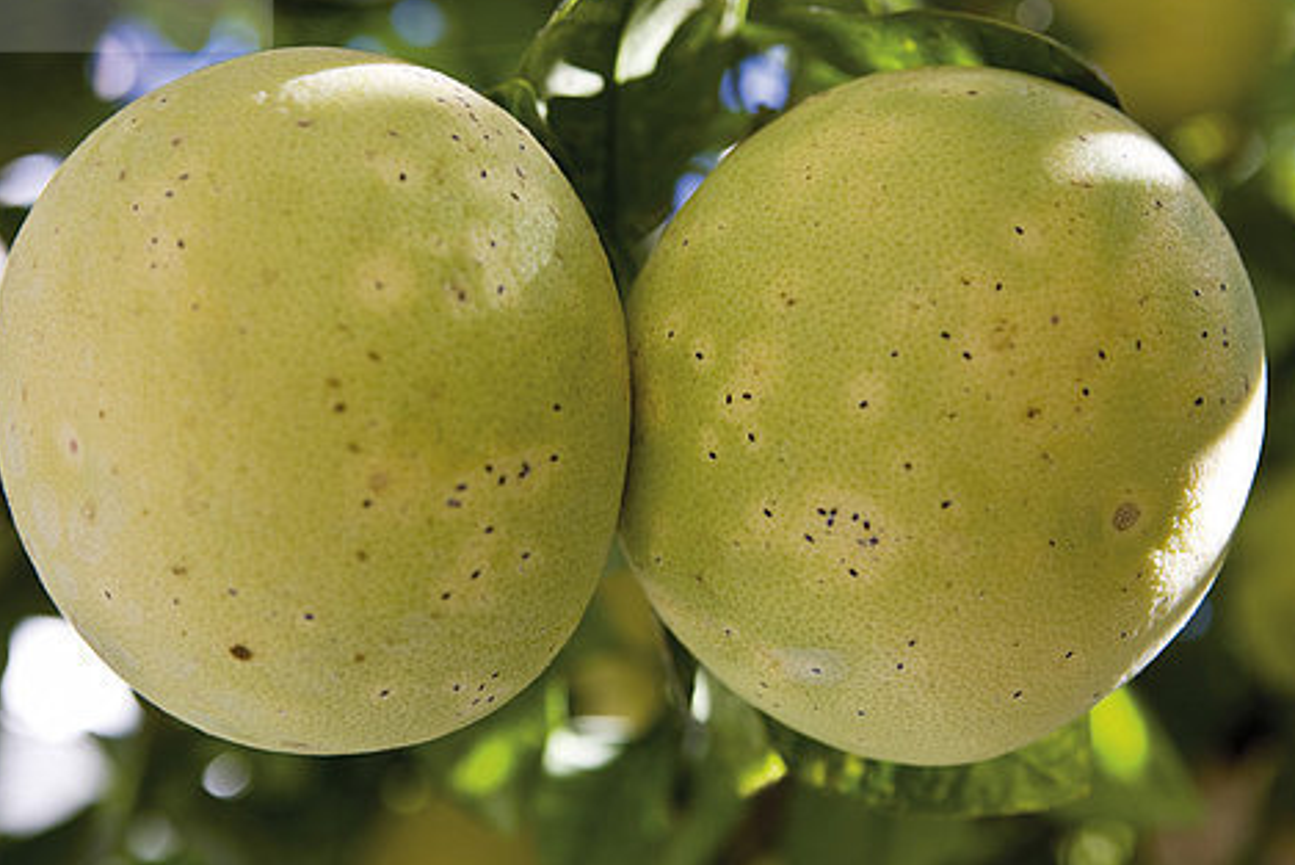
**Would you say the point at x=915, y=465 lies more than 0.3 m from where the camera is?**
yep

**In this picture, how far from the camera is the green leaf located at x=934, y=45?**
0.488 m

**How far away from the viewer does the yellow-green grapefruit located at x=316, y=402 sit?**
0.402 m

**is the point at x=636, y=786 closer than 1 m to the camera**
yep

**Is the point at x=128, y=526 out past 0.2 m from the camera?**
yep

